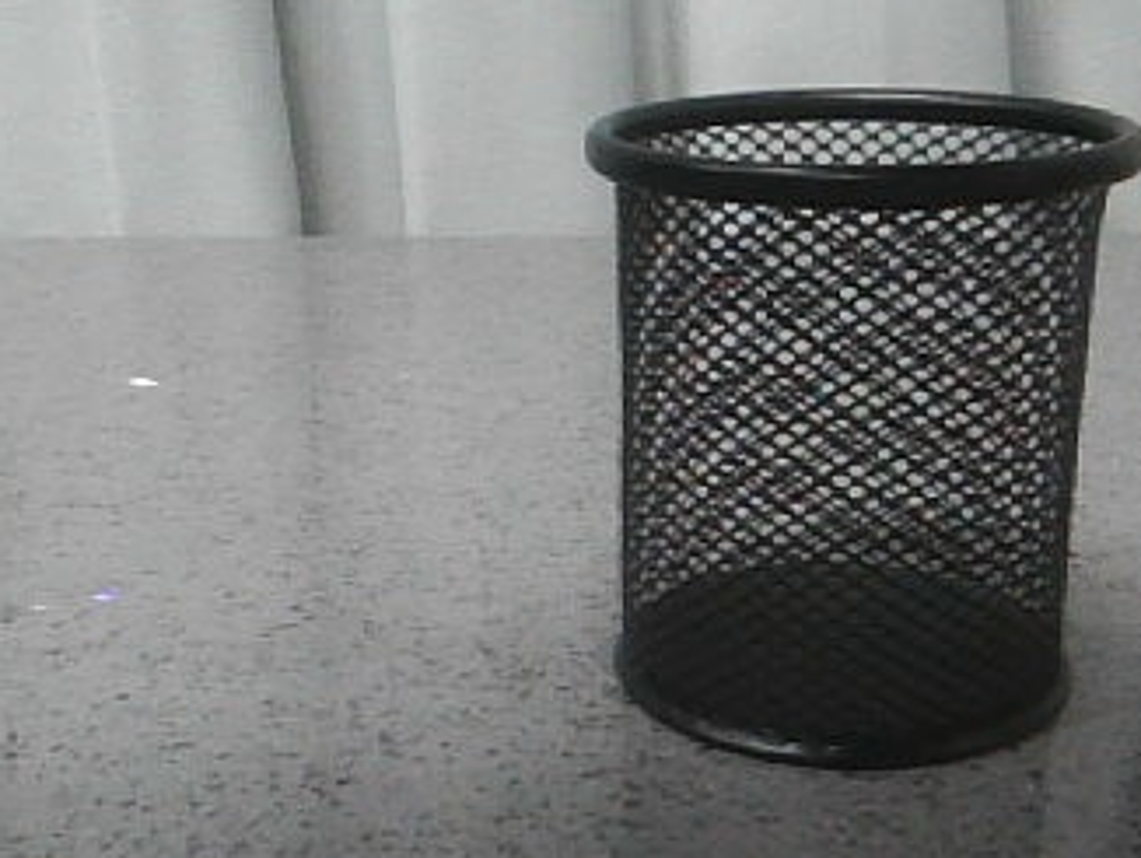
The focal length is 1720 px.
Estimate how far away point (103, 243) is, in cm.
70.8
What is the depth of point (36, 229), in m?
0.705
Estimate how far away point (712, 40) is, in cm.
65.7
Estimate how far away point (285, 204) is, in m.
0.674
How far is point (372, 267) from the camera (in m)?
0.717
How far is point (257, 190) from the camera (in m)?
0.666
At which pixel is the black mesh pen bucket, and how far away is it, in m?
(859, 344), 0.253 m
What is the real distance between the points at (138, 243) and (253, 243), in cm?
4.6
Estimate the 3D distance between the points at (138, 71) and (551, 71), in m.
0.154
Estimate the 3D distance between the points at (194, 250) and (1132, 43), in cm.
38.0
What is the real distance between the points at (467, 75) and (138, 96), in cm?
12.4
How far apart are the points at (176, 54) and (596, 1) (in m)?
0.158
